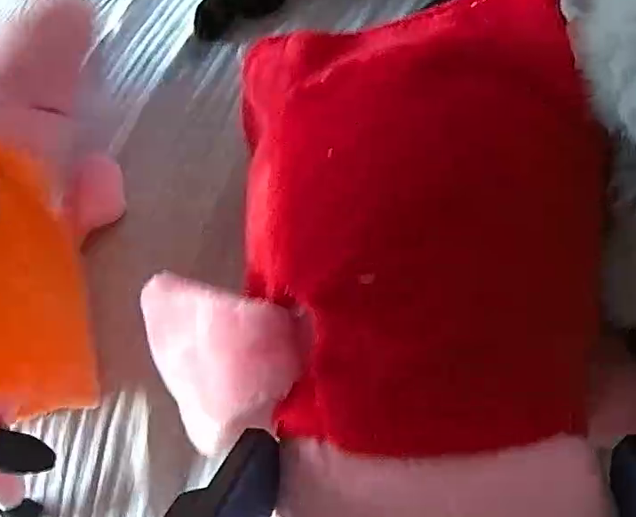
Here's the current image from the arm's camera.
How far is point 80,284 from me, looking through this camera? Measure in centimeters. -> I'd estimate 20.3 centimeters.
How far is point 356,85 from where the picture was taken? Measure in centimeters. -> Close to 11.0 centimeters.
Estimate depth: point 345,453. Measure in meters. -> The camera is 0.099 meters from point 345,453.
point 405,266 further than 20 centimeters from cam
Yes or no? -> no
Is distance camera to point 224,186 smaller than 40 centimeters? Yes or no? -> yes
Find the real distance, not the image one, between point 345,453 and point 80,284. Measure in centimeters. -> Estimated: 14.7 centimeters.
